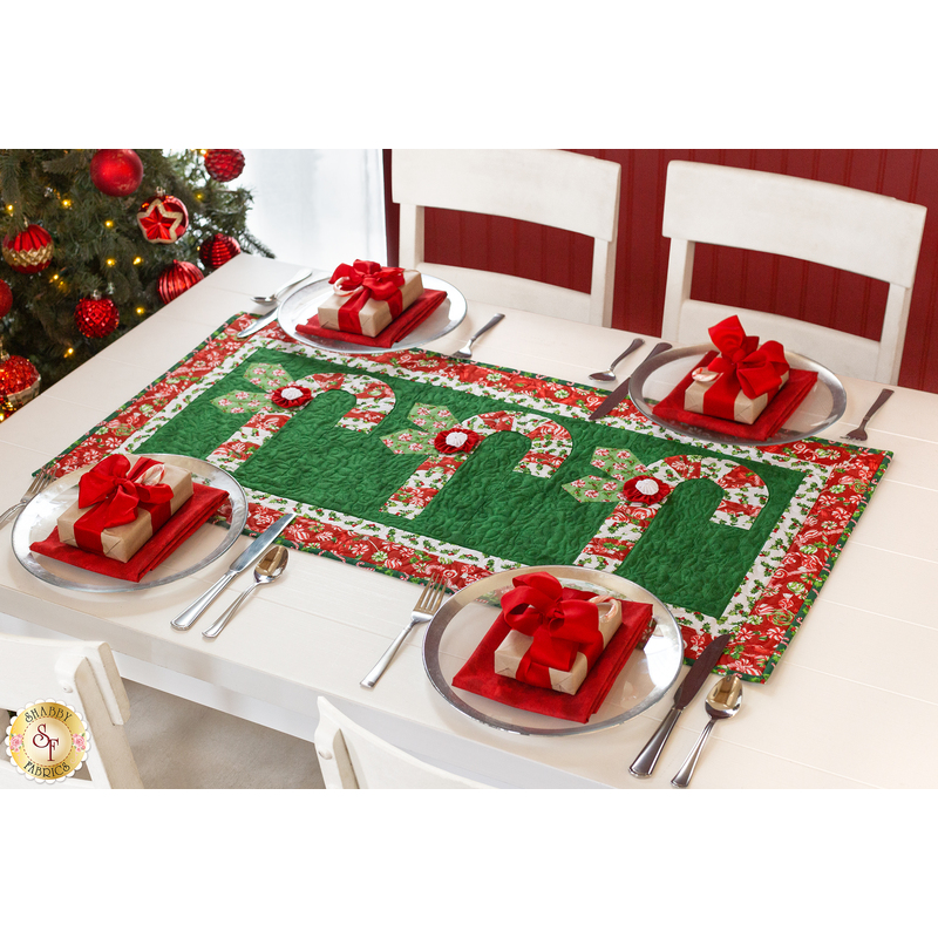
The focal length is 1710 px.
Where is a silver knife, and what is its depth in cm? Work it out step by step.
Pixel: (679, 706)
Endpoints: (636, 776), (725, 632)
Apparent size = √((725 − 636)² + (776 − 632)²) = 169 px
Real size ≈ 20.9 cm
Depth = focal length × real size / apparent size = 1710 × 20.9 / 169 = 211.5 cm
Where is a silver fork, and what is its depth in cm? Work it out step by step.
Pixel: (416, 618)
Endpoints: (366, 686), (442, 580)
Apparent size = √((442 − 366)² + (686 − 580)²) = 130 px
Real size ≈ 17.2 cm
Depth = focal length × real size / apparent size = 1710 × 17.2 / 130 = 226.2 cm
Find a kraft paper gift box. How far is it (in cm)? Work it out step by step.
Pixel: (141, 523)
Endpoints: (70, 545), (191, 477)
Apparent size = √((191 − 70)² + (545 − 477)²) = 139 px
Real size ≈ 18.9 cm
Depth = focal length × real size / apparent size = 1710 × 18.9 / 139 = 232.5 cm
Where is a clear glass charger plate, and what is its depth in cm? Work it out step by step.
Pixel: (482, 616)
Endpoints: (423, 646), (681, 663)
Apparent size = √((681 − 423)² + (663 − 646)²) = 259 px
Real size ≈ 32.5 cm
Depth = focal length × real size / apparent size = 1710 × 32.5 / 259 = 214.6 cm
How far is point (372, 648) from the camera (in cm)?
220.8
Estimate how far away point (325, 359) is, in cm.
279.5
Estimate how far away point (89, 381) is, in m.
2.765
